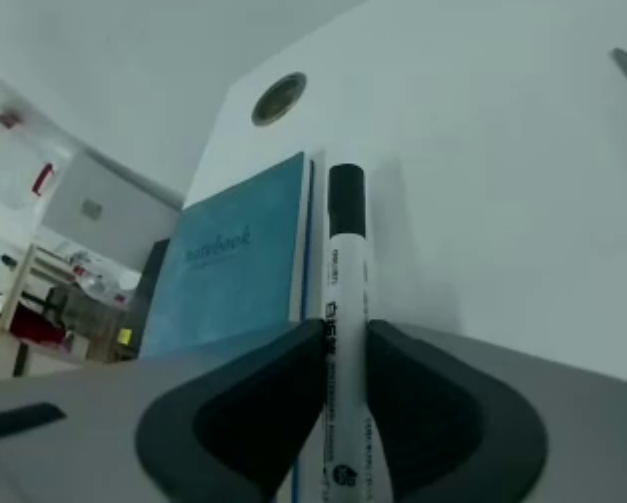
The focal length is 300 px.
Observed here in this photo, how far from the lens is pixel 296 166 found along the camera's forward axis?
0.604 feet

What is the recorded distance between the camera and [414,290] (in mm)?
124

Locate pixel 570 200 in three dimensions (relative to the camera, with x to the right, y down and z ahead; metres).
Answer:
(0.099, -0.014, 0.092)

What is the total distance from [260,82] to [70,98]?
727mm

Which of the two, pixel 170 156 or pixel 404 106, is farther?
pixel 170 156

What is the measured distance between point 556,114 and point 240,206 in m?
0.194

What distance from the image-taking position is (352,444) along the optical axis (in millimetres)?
111

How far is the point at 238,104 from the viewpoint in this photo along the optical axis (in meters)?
0.318

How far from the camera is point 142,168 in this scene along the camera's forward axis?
909 mm

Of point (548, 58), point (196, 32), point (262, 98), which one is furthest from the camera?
point (196, 32)

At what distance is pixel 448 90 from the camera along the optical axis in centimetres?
14.6

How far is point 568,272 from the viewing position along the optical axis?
0.288ft

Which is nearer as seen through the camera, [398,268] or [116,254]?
[398,268]

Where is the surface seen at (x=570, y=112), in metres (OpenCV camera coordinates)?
(0.117, -0.056, 0.098)

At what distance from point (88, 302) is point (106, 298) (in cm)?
150.3

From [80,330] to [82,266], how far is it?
2267 millimetres

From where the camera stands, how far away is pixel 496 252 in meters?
0.107

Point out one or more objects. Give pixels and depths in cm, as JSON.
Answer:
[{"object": "black-capped white marker", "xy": [342, 340], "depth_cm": 11.8}]
